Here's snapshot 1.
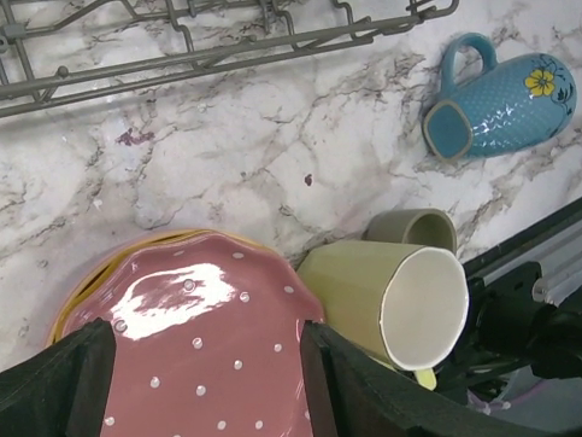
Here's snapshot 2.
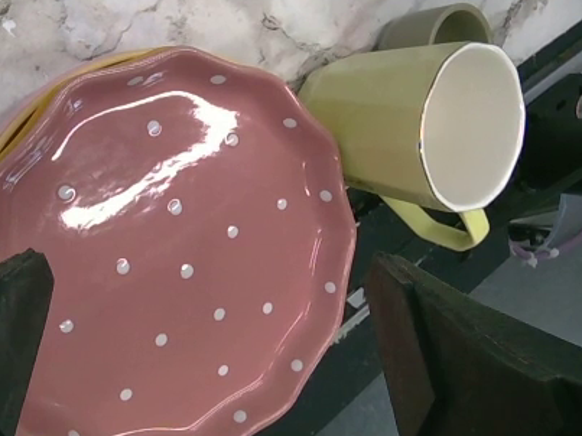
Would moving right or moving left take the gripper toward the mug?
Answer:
Right.
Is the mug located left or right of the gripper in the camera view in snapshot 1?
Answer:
Right.
